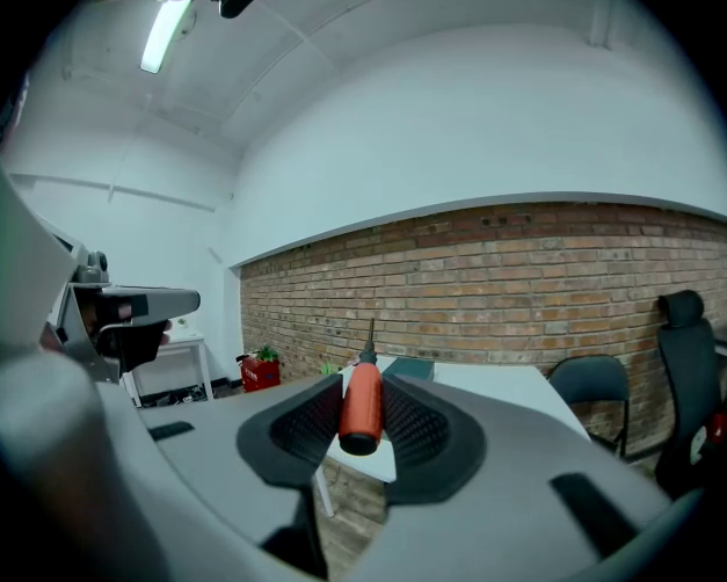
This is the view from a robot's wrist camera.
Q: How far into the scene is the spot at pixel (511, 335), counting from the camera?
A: In this image, the depth of the spot at pixel (511, 335) is roughly 57.8 cm.
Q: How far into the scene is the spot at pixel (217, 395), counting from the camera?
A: In this image, the depth of the spot at pixel (217, 395) is roughly 136.9 cm.
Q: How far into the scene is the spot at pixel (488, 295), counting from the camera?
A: In this image, the depth of the spot at pixel (488, 295) is roughly 63.3 cm.
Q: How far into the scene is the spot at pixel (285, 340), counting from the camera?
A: In this image, the depth of the spot at pixel (285, 340) is roughly 128.9 cm.
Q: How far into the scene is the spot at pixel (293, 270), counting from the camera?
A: In this image, the depth of the spot at pixel (293, 270) is roughly 124.5 cm.
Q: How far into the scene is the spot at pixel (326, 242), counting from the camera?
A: In this image, the depth of the spot at pixel (326, 242) is roughly 108.2 cm.
